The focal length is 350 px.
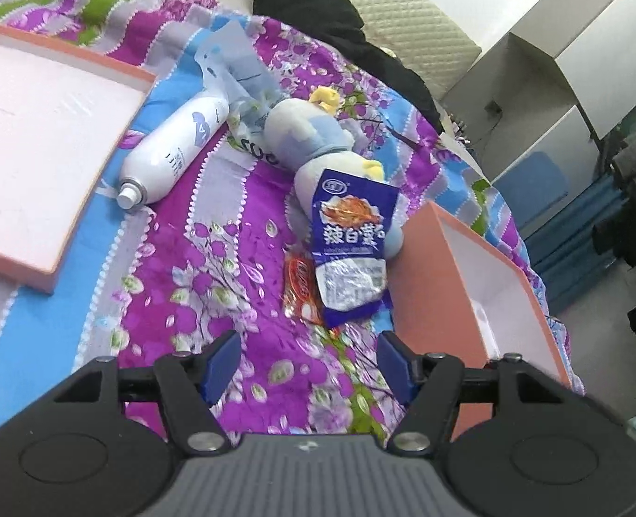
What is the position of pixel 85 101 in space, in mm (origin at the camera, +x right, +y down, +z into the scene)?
(-289, -195, 331)

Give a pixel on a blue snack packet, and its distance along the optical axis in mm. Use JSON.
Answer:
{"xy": [350, 248], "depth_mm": 403}

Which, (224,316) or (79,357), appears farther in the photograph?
(224,316)

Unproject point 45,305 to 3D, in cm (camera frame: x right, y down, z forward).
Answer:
(-20.2, 3.5, 19.9)

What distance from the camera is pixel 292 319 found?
0.342 metres

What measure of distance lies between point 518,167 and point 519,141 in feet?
0.604

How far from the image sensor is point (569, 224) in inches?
81.54

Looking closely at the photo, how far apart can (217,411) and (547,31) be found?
2197 mm

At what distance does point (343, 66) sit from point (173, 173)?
0.494 meters

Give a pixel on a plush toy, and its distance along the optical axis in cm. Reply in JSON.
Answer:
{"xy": [311, 146], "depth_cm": 42.8}

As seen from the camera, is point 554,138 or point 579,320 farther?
point 579,320

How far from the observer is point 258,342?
0.947ft

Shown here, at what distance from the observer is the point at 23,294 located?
0.623 feet

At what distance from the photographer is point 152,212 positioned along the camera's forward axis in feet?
1.016

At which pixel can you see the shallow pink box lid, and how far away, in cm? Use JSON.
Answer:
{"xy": [92, 188], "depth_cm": 25.2}

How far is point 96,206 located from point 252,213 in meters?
0.181

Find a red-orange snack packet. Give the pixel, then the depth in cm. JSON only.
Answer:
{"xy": [299, 288], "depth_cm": 37.3}

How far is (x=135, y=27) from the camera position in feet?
1.420

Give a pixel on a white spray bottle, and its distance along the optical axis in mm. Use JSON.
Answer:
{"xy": [171, 150], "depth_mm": 315}

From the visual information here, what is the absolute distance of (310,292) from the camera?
381 mm

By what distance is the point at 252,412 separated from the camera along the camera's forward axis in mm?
268

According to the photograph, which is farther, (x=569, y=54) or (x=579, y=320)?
(x=579, y=320)
